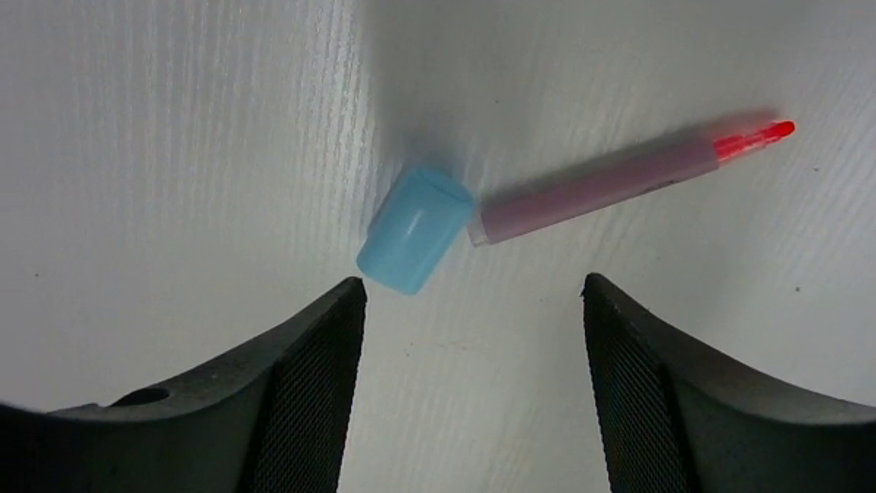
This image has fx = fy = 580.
<question>My fingers vs the pink pen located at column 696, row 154: how far apart, left to right? (in cm) Tell me briefly.</question>
<answer>Roughly 7.1 cm right for the pink pen.</answer>
<question>So is the blue cap left of the fingers, or right of them? Tell me briefly.</question>
<answer>That's left.</answer>
<question>By how much should the gripper move forward to bring its tips level with the pink pen? (in cm) Tell me briefly.</question>
<answer>Still 4.8 cm.</answer>
<question>How far in front of the end effector tip, along its axis, is the blue cap? (in cm) Tell me briefly.</question>
<answer>3.4 cm or so.</answer>
